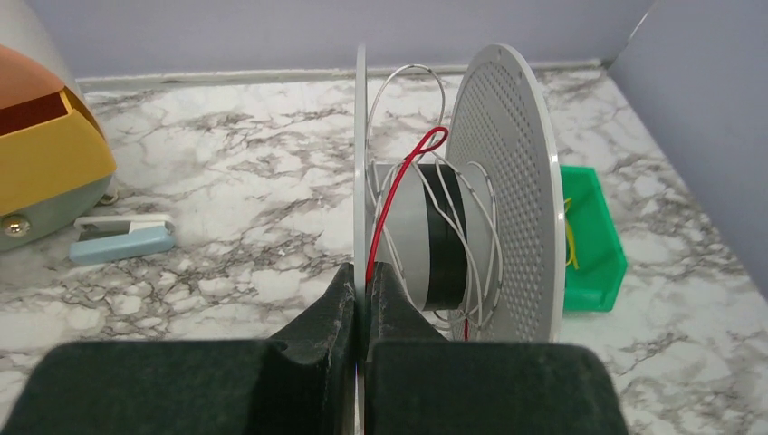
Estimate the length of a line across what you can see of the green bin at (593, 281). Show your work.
Actual span ≈ 18.2 cm
Opposite edges: (592, 169), (596, 311)
Apparent span = √((596 − 592)² + (311 − 169)²) = 142 px
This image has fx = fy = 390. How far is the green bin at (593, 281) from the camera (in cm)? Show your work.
Depth = focal length × actual span / apparent span = 390 × 18.2 / 142 = 50.0 cm
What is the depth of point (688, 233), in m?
0.583
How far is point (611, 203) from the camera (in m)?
0.593
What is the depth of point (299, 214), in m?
0.514
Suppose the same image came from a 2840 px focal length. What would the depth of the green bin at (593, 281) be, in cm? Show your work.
Depth = focal length × actual span / apparent span = 2840 × 18.2 / 142 = 364.0 cm
